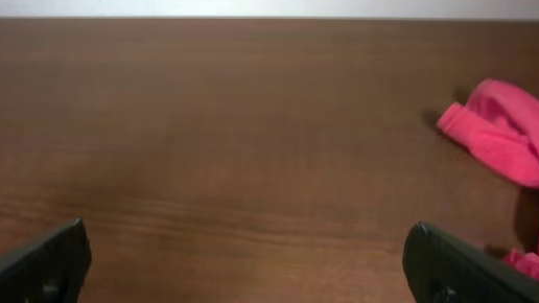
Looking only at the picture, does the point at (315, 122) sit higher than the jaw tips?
yes
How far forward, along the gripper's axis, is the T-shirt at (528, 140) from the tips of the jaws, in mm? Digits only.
229
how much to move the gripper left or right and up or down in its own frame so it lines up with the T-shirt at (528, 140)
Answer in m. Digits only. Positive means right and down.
(+0.28, +0.10)
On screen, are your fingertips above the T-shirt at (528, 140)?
no
